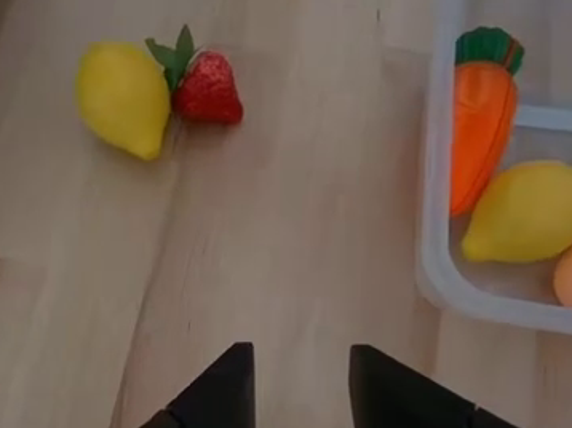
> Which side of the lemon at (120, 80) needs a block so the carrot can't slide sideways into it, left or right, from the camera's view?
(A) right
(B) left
(A)
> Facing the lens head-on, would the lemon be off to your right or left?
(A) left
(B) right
(B)
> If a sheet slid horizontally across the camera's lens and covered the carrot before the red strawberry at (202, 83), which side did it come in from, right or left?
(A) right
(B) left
(A)
